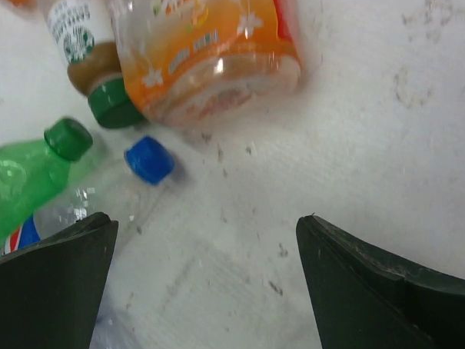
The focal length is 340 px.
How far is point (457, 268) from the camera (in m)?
0.182
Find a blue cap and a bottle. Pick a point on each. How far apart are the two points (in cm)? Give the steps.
Blue cap: at (147, 157), depth ≈ 21.2 cm
Bottle: at (18, 178), depth ≈ 24.1 cm
Gap across the image ≈ 10.1 cm
Depth gap = 24.1 − 21.2 = 2.9 cm
Total distance = √(gap across the image² + depth gap²) = √(10.1² + 2.9²) = 10.5 cm
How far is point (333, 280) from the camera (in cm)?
10.7
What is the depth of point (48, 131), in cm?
24.2
